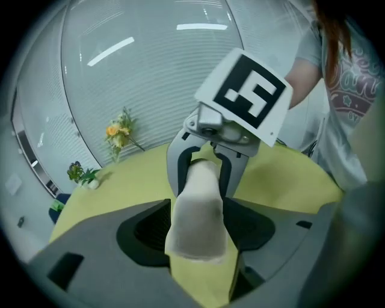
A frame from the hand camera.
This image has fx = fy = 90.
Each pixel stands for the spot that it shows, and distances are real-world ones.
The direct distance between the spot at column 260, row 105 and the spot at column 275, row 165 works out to 8.5 inches.
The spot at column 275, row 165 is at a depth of 8.0 inches.
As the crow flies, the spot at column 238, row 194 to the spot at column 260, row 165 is 4.5 inches.
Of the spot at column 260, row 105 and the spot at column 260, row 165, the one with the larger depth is the spot at column 260, row 165.
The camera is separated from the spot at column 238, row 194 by 6.9 inches.
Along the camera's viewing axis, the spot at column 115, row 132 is 11.8 inches out.
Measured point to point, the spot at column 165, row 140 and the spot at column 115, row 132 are 10.0 inches apart.
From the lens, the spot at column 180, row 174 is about 5.5 inches away.
